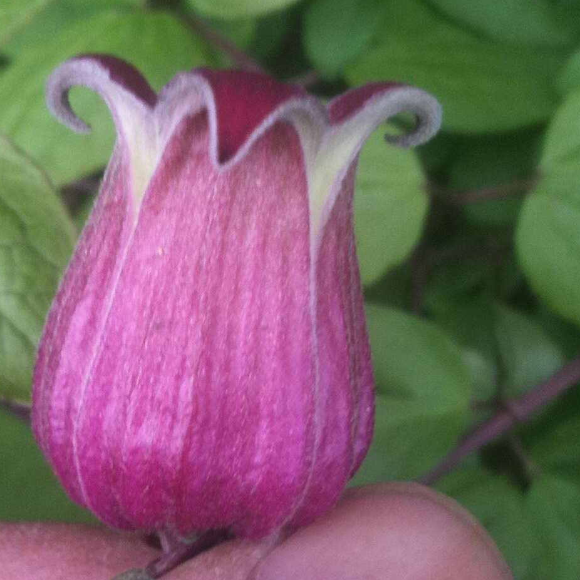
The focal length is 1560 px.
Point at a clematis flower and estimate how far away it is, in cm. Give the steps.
Location: (214, 302)
Edge pixels: (179, 533), (248, 75)
Size in pixels = sqrt((248 - 179)^2 + (533 - 75)^2) = 463 px
True size: about 2.7 cm
Depth = focal length * true size / size in pixels = 1560 * 2.7 / 463 = 9.1 cm
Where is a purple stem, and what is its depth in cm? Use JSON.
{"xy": [525, 404], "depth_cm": 12.8}
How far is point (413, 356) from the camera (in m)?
0.121
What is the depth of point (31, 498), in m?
0.125
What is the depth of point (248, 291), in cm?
9.0
